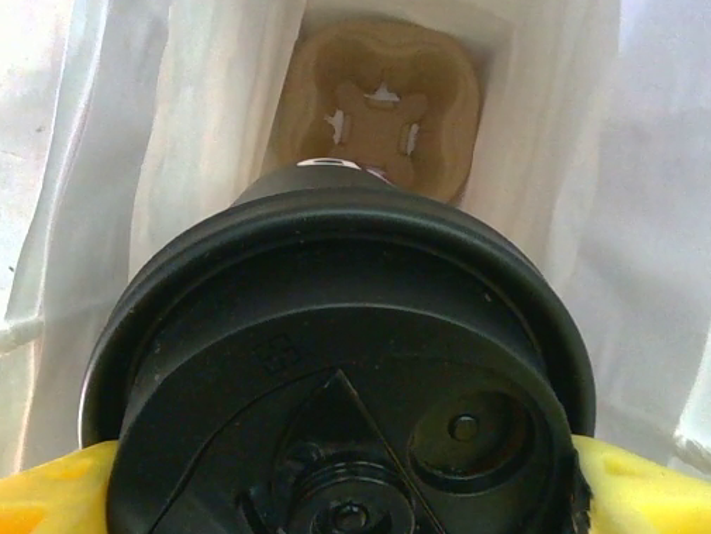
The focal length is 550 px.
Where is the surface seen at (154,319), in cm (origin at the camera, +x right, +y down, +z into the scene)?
(-3.1, 0.8, 8.4)

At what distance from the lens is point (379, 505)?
0.252 feet

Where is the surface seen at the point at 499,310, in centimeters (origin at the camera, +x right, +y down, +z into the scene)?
(2.1, 0.7, 8.4)

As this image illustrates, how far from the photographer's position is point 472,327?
0.074 meters

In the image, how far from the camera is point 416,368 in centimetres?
7.5

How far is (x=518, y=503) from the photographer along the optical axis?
0.278 ft

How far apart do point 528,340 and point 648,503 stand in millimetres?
27

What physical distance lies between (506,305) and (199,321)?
4.7cm

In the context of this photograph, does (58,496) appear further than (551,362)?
No

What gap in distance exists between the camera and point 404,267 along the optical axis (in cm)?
8.0

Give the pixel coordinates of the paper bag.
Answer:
(190, 95)

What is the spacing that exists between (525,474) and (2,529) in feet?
0.238

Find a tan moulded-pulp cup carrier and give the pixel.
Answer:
[373, 86]

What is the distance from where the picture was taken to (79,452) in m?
0.084

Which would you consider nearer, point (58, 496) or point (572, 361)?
point (58, 496)

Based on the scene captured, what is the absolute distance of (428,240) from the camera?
0.083 meters

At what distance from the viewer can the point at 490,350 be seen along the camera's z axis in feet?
0.246

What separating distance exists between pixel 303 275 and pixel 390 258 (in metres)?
0.014
